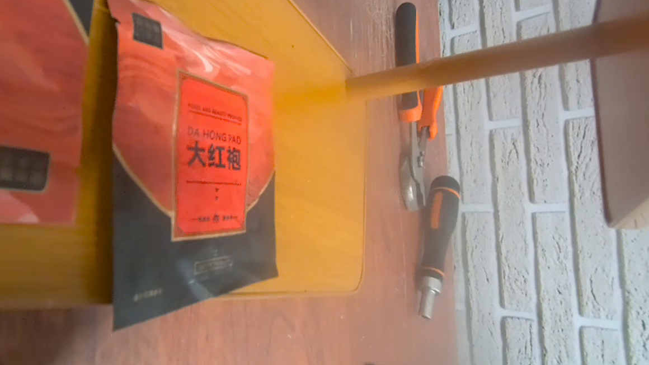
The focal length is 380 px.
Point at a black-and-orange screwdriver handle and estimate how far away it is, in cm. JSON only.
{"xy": [445, 191], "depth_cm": 41.4}
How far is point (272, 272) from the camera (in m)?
0.17
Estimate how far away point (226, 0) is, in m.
0.15
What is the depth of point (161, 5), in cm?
12.5
